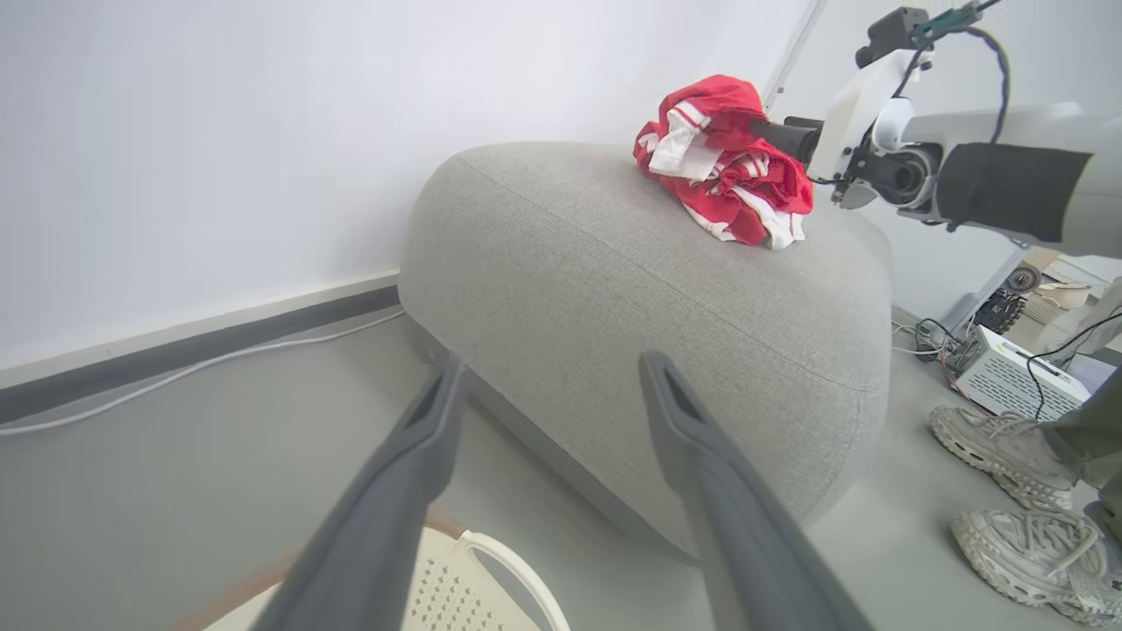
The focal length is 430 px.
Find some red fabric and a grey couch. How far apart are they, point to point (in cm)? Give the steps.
Red fabric: at (722, 95), depth ~ 39.8 cm
Grey couch: at (566, 274), depth ~ 41.6 cm
Offset in the image plane ~ 22.2 cm
Depth offset = 41.6 - 39.8 = 1.8 cm
Total distance = sqrt(offset in the image plane**2 + depth offset**2) = sqrt(22.2**2 + 1.8**2) = 22.3 cm
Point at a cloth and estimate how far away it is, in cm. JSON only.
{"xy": [742, 185], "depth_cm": 41.9}
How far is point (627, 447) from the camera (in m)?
0.404
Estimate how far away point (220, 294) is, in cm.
55.9
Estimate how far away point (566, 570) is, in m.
0.500
